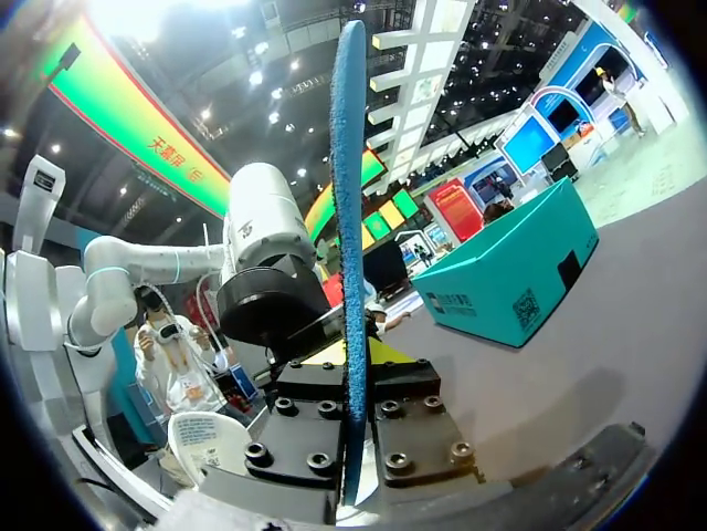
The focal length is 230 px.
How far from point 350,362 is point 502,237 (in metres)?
0.655

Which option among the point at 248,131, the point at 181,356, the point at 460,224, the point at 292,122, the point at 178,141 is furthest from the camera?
the point at 460,224

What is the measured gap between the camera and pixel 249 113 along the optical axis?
4.685 m

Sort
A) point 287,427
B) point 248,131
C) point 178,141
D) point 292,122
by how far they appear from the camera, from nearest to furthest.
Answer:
point 287,427
point 178,141
point 248,131
point 292,122

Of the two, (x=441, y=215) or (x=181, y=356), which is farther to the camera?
(x=441, y=215)

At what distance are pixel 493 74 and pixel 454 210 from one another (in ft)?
18.436

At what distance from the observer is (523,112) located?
461.0cm

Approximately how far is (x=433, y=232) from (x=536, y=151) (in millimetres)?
4397

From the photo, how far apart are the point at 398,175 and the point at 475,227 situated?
3481mm

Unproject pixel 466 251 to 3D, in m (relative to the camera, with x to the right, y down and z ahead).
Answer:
(0.311, -0.010, 0.627)

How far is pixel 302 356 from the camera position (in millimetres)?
193

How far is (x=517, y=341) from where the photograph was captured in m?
0.243

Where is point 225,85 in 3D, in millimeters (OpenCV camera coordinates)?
(-3051, -3883, 3681)

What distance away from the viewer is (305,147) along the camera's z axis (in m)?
6.545

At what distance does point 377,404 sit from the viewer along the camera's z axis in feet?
0.230

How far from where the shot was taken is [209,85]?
341.3 centimetres

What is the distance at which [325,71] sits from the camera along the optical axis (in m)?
4.601

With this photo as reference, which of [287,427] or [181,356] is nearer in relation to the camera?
[287,427]

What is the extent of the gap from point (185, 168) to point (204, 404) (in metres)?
5.927

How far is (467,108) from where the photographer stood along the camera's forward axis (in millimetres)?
7082

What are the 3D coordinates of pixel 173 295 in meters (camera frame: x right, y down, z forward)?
(-5.255, 1.165, 5.073)

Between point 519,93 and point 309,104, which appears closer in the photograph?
point 309,104

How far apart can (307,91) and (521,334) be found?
21.600ft
